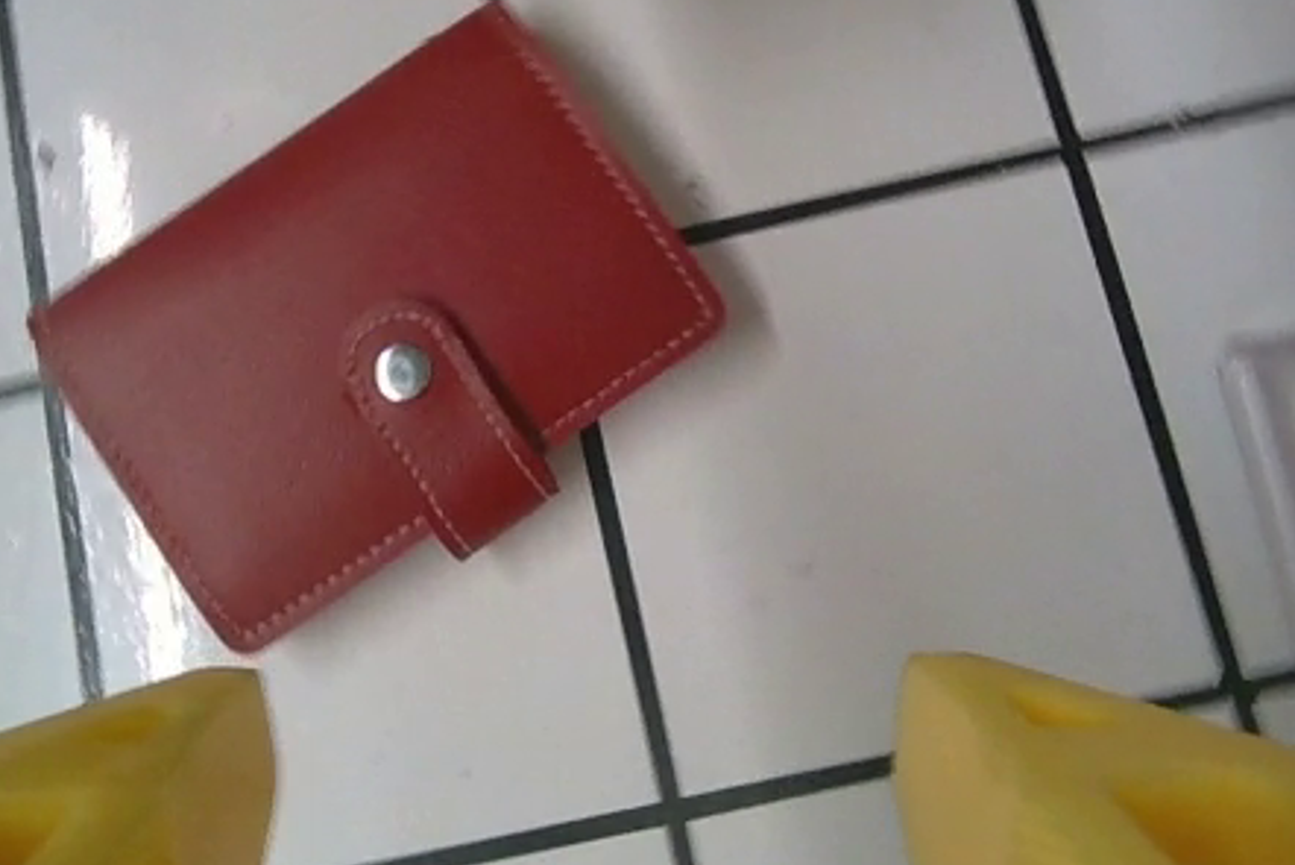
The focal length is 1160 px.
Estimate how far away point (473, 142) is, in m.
0.20
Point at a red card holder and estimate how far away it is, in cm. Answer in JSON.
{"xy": [332, 370], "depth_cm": 20.1}
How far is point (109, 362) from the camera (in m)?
0.20
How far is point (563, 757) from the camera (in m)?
0.20
